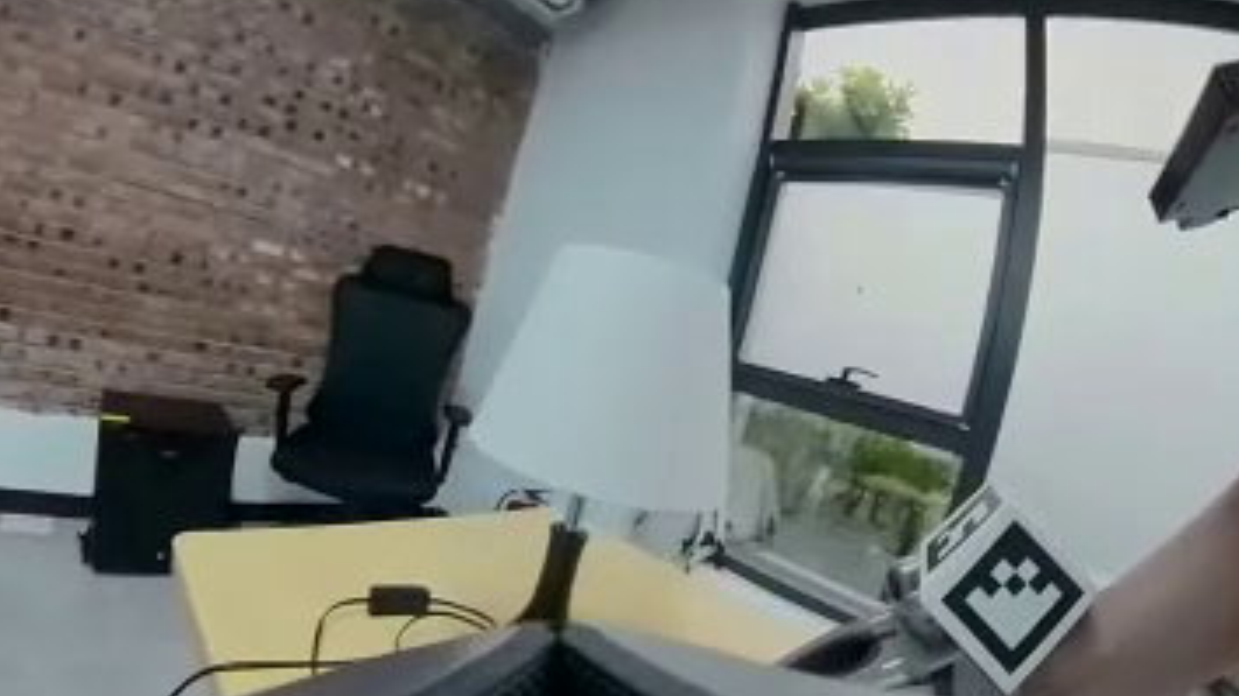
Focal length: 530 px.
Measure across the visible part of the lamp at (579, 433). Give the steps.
Physical span ≈ 18.3 cm
Edge pixels: (474, 433), (726, 433)
Span in pixels = 726 - 474 = 252 px
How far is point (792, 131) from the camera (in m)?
1.844
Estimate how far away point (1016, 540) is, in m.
0.185
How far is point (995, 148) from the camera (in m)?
1.275
